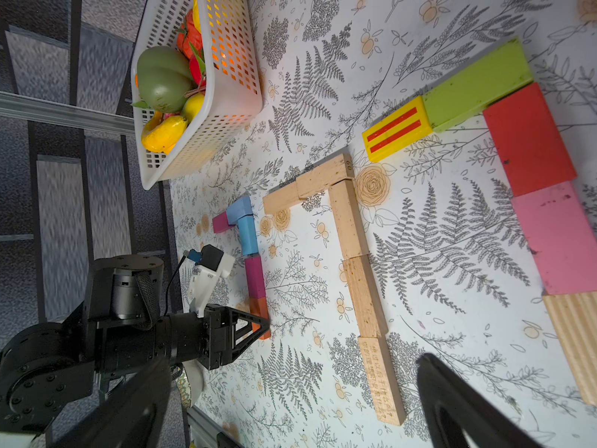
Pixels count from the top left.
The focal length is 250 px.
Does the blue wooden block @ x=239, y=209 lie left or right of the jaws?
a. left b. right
a
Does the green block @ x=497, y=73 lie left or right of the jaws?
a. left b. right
b
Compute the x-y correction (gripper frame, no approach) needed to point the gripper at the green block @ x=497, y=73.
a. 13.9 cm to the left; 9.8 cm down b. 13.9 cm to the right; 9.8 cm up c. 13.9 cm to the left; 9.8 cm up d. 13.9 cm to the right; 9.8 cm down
b
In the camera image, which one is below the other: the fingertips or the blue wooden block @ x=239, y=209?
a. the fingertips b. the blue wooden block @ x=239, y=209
a
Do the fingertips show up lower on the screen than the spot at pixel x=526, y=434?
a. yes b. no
b
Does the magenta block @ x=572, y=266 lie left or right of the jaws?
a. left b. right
b
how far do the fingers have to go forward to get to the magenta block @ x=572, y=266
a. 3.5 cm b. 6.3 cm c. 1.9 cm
b
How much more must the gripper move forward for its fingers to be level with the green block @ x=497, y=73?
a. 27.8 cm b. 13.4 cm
b
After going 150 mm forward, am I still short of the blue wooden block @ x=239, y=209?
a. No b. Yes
b
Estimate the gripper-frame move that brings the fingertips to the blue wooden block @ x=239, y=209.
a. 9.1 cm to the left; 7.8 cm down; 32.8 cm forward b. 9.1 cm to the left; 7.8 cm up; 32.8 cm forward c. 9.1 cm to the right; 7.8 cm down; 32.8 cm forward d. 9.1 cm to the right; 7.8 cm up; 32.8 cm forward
a
